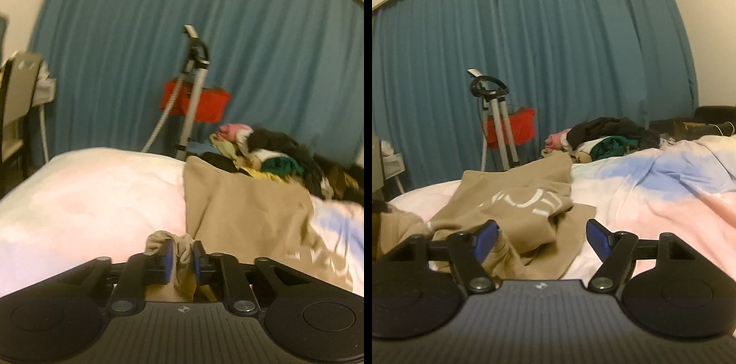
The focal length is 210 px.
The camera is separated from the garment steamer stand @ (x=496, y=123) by 3 feet.
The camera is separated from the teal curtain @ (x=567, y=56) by 4 feet.
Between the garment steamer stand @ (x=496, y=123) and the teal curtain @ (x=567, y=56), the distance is 3 feet.
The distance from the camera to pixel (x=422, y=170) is 5 feet.
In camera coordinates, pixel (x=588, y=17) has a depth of 4 feet.
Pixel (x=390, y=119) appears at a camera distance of 5 feet.
